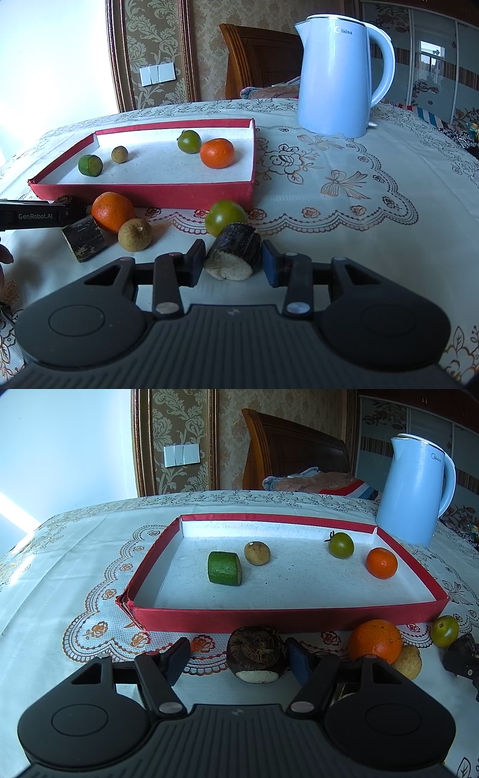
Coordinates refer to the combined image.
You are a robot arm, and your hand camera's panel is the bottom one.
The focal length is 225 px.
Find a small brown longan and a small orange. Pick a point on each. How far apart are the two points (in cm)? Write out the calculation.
Small brown longan: at (257, 553), depth ≈ 24.2 cm
Small orange: at (382, 562), depth ≈ 23.0 cm
Offset in the image plane ≈ 15.4 cm
Depth offset = 24.2 - 23.0 = 1.2 cm
Straight-line distance = √(offset in the image plane² + depth offset²) = √(15.4² + 1.2²) = 15.4 cm
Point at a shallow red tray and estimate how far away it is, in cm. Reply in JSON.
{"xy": [288, 620], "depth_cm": 16.0}
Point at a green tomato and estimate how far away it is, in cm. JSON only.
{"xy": [340, 545], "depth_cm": 26.0}
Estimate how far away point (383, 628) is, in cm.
13.0
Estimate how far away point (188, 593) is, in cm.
21.5
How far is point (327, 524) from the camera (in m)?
0.31
